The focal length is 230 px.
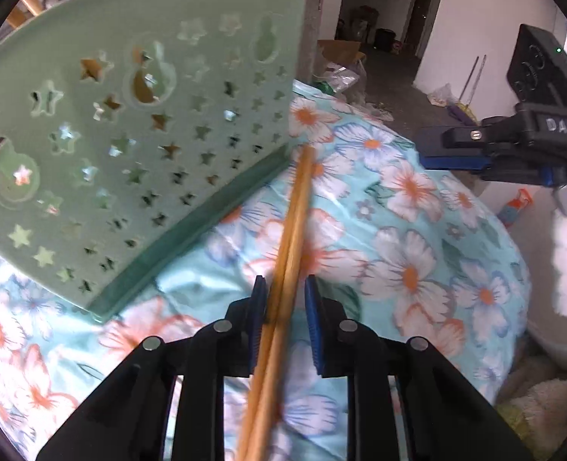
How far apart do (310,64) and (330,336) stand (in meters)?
0.734

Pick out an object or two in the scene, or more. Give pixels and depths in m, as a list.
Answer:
- green star-punched utensil basket (133, 136): 0.071 m

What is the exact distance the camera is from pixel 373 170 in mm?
186

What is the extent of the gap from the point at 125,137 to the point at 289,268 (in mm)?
103

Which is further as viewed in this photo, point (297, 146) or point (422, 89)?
point (422, 89)

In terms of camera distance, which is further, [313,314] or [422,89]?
[422,89]

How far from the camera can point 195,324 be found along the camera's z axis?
10.8cm

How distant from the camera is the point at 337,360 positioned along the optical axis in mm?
71

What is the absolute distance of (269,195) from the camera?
0.161 metres

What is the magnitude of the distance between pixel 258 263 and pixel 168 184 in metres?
0.066

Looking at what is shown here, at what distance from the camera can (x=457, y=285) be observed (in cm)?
13.1

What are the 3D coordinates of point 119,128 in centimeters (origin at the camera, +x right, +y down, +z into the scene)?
(-6.0, -3.7, 6.3)

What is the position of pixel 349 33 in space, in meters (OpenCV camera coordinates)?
(1.180, -3.507, 2.929)

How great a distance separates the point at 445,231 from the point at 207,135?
186 mm

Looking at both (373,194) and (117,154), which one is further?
(373,194)

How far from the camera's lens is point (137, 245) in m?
0.106

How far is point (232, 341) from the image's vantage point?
0.240ft

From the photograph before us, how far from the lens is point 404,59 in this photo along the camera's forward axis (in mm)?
2898
